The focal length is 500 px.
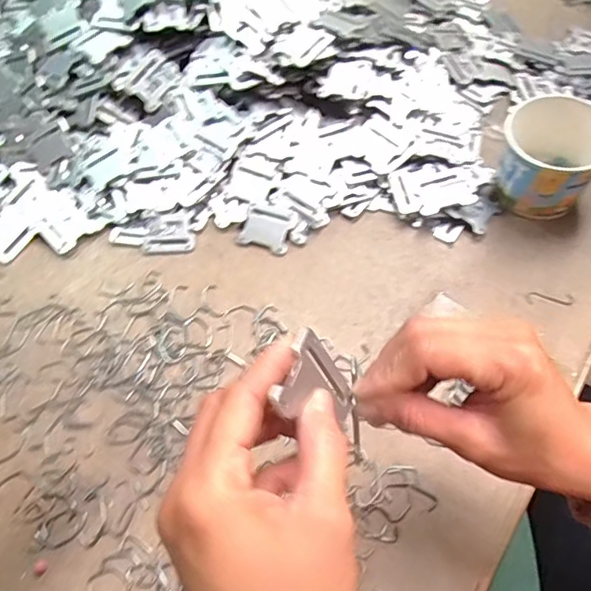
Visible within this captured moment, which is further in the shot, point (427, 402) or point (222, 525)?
point (427, 402)

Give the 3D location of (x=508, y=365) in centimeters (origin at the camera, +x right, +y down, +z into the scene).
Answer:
(9.0, 3.0, 21.0)

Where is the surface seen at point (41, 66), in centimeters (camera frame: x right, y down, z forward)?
(-28.2, -25.4, 55.3)

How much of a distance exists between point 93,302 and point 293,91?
0.291m

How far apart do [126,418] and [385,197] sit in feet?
1.029

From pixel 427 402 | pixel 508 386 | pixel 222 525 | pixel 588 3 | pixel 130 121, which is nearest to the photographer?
pixel 222 525

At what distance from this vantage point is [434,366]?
218 mm

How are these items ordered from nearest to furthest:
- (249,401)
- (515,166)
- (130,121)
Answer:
(249,401), (515,166), (130,121)

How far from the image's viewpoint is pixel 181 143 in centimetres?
50.1

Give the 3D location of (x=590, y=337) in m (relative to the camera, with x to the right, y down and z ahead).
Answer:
(0.246, 0.035, 0.416)

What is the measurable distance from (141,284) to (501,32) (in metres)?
0.516

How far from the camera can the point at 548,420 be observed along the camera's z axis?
21.2cm

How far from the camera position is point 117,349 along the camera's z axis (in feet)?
1.437

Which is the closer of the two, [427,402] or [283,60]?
[427,402]

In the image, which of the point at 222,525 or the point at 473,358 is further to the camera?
the point at 473,358

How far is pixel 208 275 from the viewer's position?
1.548 feet

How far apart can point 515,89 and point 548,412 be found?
46.2cm

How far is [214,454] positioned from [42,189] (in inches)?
17.77

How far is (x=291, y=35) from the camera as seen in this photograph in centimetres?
50.2

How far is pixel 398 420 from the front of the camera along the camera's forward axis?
0.783 feet

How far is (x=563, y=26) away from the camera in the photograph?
60.9 centimetres

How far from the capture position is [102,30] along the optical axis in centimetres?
52.7

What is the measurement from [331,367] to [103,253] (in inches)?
13.43
